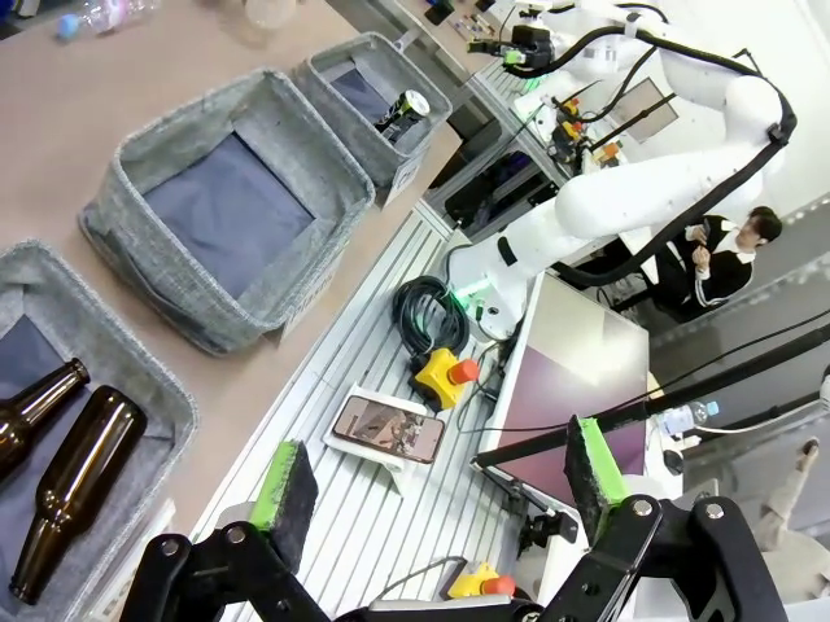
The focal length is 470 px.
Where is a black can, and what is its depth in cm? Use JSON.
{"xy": [410, 106], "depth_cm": 68.1}
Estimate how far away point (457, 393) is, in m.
0.775
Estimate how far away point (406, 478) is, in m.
0.691
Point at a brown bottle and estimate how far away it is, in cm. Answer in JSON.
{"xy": [82, 473], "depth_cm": 27.4}
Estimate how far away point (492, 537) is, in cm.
76.7
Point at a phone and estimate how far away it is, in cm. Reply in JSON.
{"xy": [381, 426], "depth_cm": 64.5}
